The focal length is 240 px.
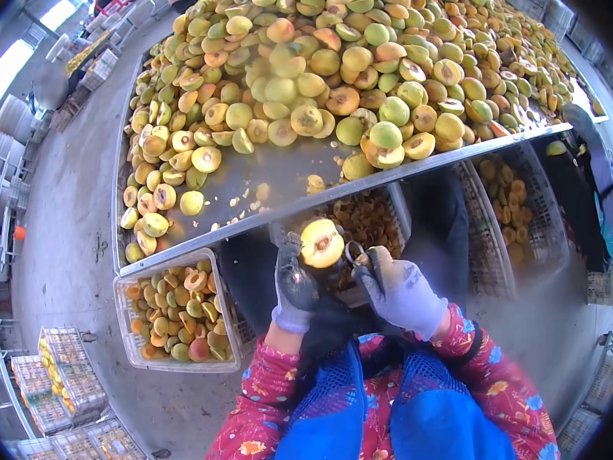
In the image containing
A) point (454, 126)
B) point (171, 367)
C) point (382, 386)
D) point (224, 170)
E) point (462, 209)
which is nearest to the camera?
point (382, 386)

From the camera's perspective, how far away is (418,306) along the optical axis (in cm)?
25.6

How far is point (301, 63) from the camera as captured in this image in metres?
0.39

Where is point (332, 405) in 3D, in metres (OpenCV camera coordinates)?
(0.036, 0.214, 0.228)

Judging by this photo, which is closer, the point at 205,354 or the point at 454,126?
the point at 454,126

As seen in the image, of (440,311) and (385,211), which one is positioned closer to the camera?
(440,311)

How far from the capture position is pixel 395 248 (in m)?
0.64

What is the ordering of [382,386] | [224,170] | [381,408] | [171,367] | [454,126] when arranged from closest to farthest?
[381,408]
[382,386]
[454,126]
[224,170]
[171,367]

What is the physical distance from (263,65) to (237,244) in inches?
16.10

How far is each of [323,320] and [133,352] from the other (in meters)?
0.77

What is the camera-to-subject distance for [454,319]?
0.26 m

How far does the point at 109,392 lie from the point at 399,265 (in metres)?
1.77

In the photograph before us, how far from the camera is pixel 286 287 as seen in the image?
11.68 inches

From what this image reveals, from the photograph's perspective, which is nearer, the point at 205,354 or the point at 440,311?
the point at 440,311

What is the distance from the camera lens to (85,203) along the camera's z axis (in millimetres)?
1152

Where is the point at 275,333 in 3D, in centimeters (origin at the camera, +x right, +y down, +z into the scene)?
(-4.4, 15.2, 32.2)

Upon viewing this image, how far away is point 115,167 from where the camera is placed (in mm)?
528

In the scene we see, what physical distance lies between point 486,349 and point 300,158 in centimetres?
49.9

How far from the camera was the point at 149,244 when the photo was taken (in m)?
0.47

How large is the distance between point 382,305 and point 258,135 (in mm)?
415

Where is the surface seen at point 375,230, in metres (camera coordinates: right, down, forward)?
(0.196, 0.000, 0.649)

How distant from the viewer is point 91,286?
40.11 inches

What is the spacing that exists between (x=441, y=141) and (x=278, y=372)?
50.2cm
